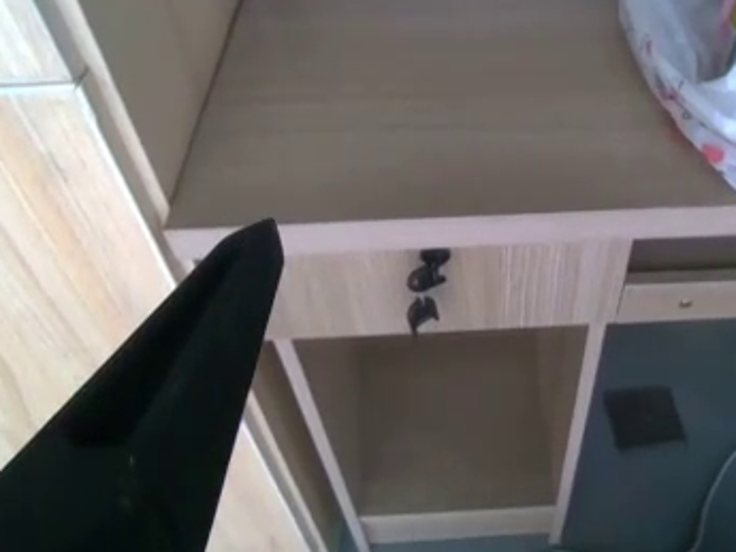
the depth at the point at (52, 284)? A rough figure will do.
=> approx. 21 in
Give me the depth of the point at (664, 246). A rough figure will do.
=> approx. 21 in
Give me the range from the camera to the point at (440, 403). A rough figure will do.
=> approx. 40 in
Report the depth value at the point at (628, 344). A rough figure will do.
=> approx. 45 in
